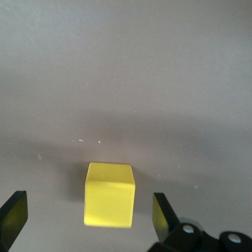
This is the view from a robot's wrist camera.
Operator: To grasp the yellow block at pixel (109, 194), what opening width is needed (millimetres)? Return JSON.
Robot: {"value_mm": 49}
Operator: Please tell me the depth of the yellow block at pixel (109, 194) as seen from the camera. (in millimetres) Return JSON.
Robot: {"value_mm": 208}
